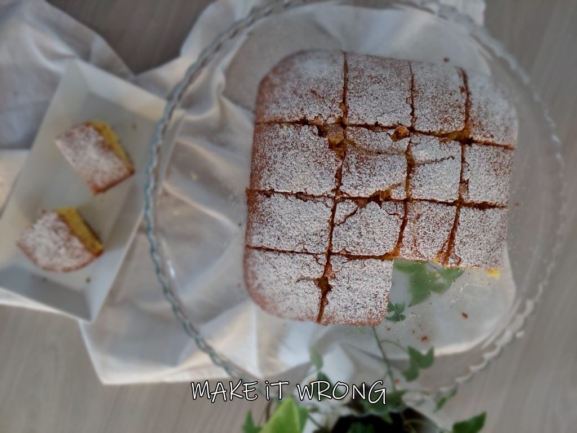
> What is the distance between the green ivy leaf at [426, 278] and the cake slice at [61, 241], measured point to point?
33 centimeters
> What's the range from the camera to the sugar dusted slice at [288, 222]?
50 centimeters
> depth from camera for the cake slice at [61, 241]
61 centimeters
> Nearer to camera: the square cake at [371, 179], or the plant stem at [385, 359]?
the square cake
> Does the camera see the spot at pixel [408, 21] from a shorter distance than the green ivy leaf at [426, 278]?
no
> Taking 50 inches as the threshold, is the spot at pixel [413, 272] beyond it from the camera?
no
